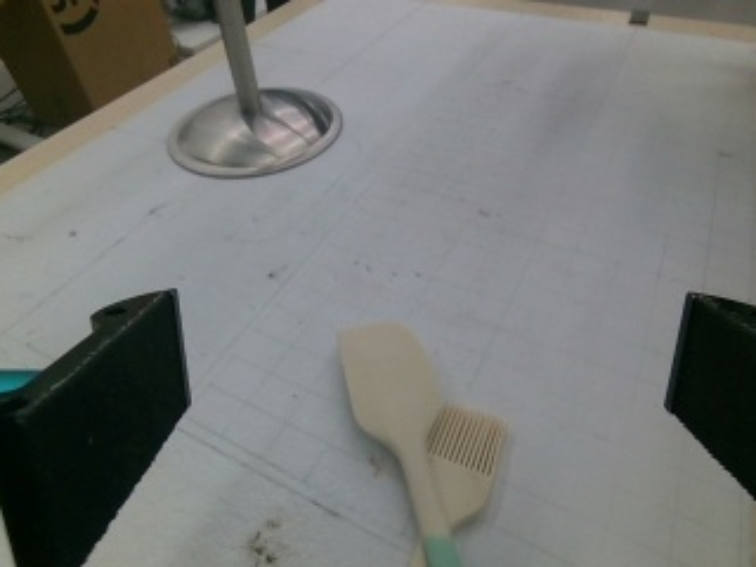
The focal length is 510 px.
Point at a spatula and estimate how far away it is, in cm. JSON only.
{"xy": [468, 433], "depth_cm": 23.1}
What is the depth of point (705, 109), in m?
0.43
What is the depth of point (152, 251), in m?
0.34
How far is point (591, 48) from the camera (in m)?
0.53
